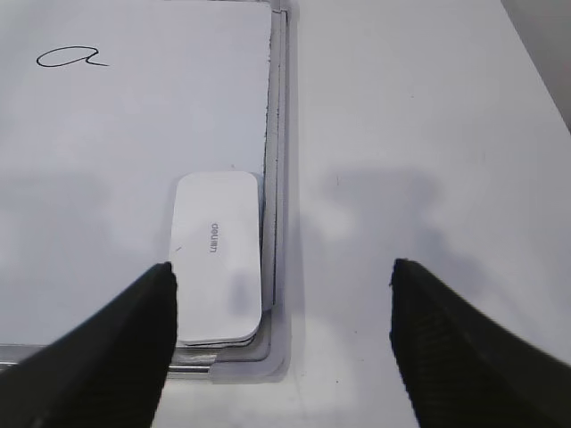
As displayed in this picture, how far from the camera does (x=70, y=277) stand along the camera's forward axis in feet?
1.045

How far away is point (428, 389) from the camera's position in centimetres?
9.5

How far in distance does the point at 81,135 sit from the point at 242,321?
0.247 m

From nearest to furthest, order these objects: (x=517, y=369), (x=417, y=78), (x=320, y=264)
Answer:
1. (x=517, y=369)
2. (x=320, y=264)
3. (x=417, y=78)

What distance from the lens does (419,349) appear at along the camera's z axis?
0.100 metres

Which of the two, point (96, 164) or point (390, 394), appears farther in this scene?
point (96, 164)

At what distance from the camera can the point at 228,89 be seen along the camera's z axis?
442 mm

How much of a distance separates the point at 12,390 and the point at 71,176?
1.124ft

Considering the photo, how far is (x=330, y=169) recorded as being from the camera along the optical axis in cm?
39.2

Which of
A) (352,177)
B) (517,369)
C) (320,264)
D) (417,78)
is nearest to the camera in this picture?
(517,369)

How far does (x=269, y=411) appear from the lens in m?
0.277

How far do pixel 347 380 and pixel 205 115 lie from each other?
266 mm

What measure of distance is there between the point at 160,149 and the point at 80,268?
0.125m

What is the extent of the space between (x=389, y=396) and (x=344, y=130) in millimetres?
236

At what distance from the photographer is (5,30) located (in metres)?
0.494

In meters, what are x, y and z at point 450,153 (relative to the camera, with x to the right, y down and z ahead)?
(0.150, -0.041, 0.407)

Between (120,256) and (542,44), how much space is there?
562mm

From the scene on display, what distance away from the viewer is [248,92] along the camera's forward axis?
1.439ft

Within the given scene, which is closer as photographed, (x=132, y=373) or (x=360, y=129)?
(x=132, y=373)

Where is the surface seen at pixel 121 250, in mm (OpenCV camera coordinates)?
(-126, 40, 333)

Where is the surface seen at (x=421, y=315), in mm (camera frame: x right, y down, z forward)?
(30, 27, 100)

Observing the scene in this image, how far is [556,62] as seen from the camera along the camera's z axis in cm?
56.5

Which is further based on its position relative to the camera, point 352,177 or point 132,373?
point 352,177
